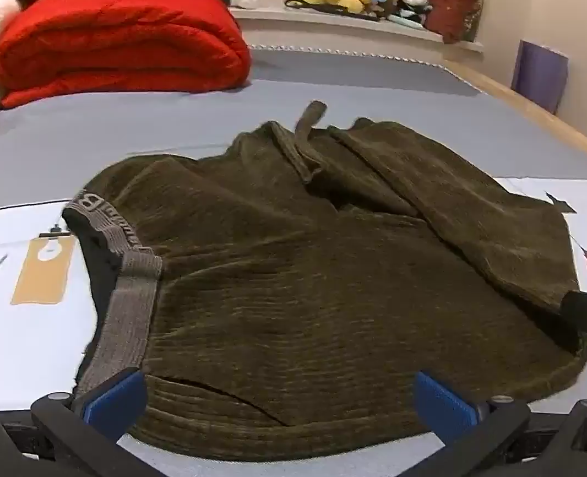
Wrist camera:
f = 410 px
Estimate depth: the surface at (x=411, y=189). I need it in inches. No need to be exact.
The distance from the camera to the surface at (x=411, y=189) is 22 inches.
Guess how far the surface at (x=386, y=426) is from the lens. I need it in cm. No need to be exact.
The distance between the lens and the surface at (x=386, y=426) is 29 centimeters.
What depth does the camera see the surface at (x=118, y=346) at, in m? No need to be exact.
The camera sees the surface at (x=118, y=346) at a depth of 0.31 meters.
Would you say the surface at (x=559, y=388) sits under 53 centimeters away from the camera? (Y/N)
Y
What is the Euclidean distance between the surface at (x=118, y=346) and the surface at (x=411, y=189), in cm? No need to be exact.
distance from the surface at (x=118, y=346) to the surface at (x=411, y=189) is roughly 42 centimeters
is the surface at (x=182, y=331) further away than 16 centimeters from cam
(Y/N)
Y
